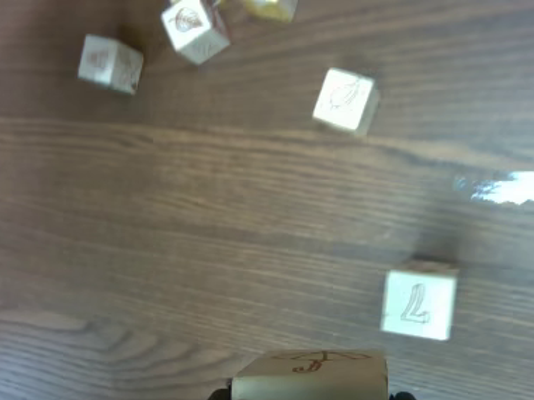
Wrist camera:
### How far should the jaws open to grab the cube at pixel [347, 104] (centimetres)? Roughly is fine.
approx. 3 cm

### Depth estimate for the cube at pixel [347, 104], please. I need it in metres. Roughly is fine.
approx. 0.28 m

